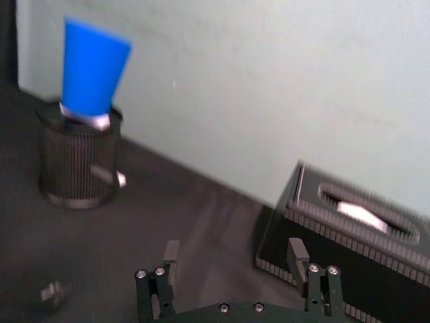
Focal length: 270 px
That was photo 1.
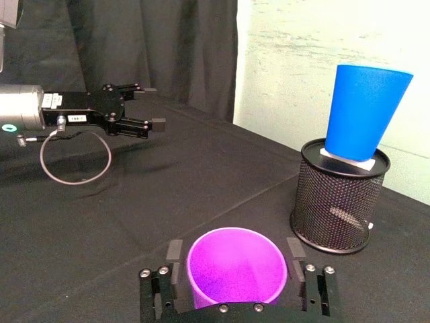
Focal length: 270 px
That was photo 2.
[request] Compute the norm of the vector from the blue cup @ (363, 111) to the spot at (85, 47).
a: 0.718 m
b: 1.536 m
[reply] a
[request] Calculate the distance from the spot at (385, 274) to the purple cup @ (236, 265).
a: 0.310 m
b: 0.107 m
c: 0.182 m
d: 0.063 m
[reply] c
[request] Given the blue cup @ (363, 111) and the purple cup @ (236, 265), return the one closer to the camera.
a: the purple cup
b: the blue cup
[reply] a
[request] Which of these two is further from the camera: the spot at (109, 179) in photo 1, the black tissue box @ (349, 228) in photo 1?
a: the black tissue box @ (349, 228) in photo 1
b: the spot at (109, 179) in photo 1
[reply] b
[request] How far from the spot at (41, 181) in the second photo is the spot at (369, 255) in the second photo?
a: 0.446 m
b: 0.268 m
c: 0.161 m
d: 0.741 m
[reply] a
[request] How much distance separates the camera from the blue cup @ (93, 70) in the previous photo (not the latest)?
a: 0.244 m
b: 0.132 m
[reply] a
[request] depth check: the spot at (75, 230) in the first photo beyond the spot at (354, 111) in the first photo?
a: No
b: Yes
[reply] a
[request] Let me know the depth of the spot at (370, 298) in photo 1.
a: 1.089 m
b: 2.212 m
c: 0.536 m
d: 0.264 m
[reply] d
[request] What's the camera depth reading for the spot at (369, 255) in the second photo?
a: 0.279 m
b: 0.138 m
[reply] a
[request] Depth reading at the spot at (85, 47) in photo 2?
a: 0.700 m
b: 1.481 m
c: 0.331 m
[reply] a
